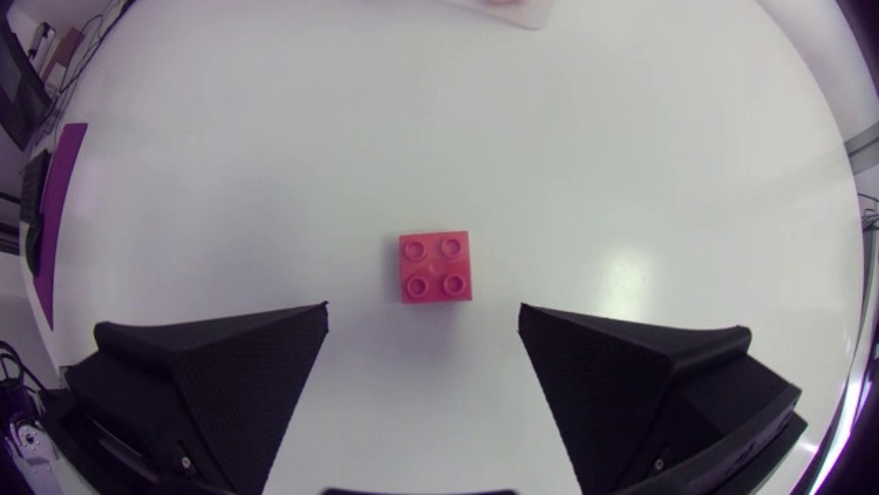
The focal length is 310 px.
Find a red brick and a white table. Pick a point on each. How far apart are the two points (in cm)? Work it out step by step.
Red brick: pixel (438, 268), depth ≈ 13.8 cm
White table: pixel (646, 164), depth ≈ 15.6 cm
Offset in the image plane ≈ 14.3 cm
Depth offset = 15.6 - 13.8 = 1.8 cm
Distance = √(offset in the image plane² + depth offset²) = √(14.3² + 1.8²) = 14.4 cm
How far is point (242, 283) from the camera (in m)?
0.166
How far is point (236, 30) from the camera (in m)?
0.208
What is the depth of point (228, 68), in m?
0.199
